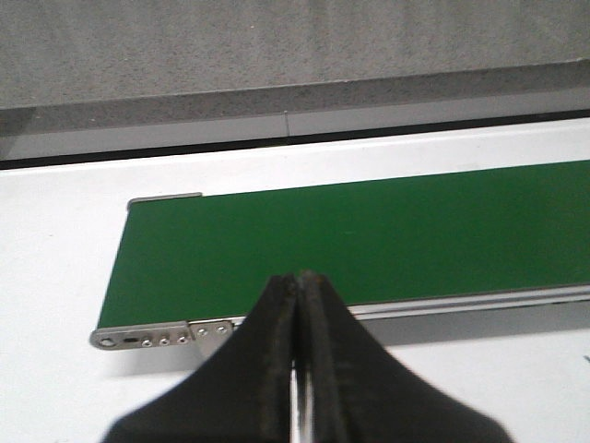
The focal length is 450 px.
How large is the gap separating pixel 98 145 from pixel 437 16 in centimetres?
53.1

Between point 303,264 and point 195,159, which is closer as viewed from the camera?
point 303,264

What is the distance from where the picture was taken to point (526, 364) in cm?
39.2

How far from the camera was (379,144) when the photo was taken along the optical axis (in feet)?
2.06

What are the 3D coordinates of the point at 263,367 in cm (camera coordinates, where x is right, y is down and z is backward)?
(-0.5, 2.7, -7.4)

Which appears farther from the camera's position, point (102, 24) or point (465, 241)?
point (102, 24)

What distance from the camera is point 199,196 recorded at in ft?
1.55

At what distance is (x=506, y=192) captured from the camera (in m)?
0.45

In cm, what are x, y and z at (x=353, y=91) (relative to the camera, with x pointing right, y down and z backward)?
(7.4, -14.0, -58.1)

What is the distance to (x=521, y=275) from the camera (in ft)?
1.23

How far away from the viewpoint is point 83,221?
0.56 meters

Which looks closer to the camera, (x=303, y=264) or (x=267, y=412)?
(x=267, y=412)

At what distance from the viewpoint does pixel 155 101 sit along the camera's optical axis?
1.893ft

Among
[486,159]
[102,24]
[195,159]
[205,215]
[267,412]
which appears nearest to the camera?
[267,412]

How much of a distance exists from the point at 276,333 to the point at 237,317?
0.956 ft

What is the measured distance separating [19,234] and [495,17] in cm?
70.7

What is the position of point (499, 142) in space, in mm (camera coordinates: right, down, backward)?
(273, -78, -611)

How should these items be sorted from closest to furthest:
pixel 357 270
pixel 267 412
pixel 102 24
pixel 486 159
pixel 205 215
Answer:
pixel 267 412
pixel 357 270
pixel 205 215
pixel 486 159
pixel 102 24

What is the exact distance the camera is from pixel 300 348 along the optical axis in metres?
0.11

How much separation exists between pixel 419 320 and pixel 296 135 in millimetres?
317

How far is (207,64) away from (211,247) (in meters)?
0.31

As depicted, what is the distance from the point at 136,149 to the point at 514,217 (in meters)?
0.49

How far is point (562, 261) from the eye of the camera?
382 millimetres
